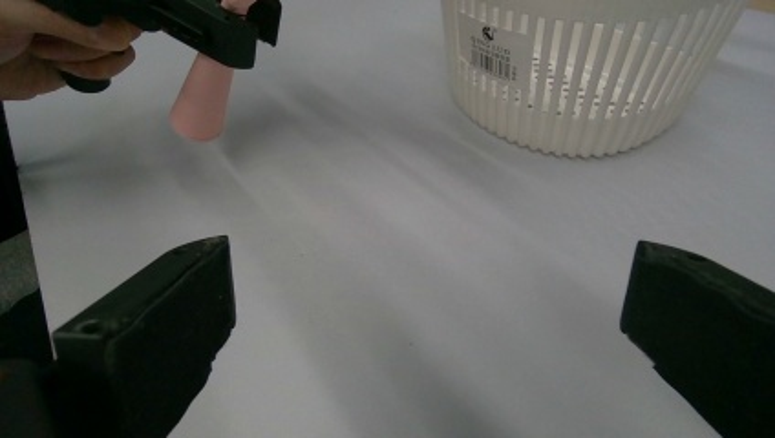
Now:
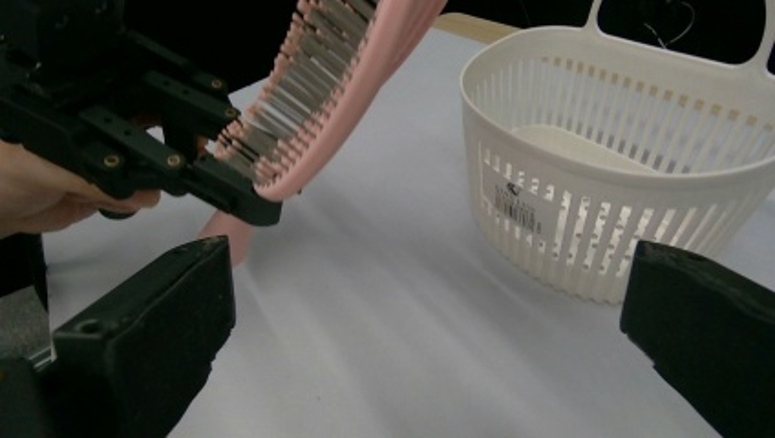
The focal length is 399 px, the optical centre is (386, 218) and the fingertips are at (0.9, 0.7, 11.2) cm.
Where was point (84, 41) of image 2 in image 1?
out of view
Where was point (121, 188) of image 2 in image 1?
[89, 11]
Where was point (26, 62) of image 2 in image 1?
out of view
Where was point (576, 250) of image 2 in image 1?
[550, 94]
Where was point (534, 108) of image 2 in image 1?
out of view
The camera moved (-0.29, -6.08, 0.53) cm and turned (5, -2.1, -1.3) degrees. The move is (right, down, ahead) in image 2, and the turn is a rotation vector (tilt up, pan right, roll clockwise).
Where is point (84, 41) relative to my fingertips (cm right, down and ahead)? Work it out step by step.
In image 1: out of view, so can't triangulate
Estimated depth ≈ 17.2 cm
Right of the camera ≈ -13.2 cm
Down from the camera ≈ -7.8 cm
From the fingertips = (right, down, depth) - fingertips = (-13.2, -7.8, 17.2) - (0.9, 0.7, 11.2) = (-14.1, -8.5, 6.0) cm
Between the fingers? no
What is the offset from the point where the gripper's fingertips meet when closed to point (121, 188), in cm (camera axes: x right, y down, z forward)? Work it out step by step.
In image 1: (89, 11)
Lens distortion: small
Without the rotation = (89, 11) rotated by (-5, 2.1, 1.3) degrees = (126, 52)
Parallax in y = 52 - 188 = -136 px
Pixels from centre = 52 - 218 = -166 px
Depth = (focal length * move down - pixels from centre * move ahead) / parallax = (399 * (-6.08) - (-166) * 0.53) / (-136) = (-2425.92 - (-87.98)) / (-136) = -2337.94 / (-136) = 17.2 cm
Right of the camera ≈ -11.6 cm
Down from the camera ≈ -1.3 cm
From the fingertips = (right, down, depth) - fingertips = (-11.6, -1.3, 17.2) - (0.9, 0.7, 11.2) = (-12.5, -2.0, 6.0) cm
Between the fingers? no
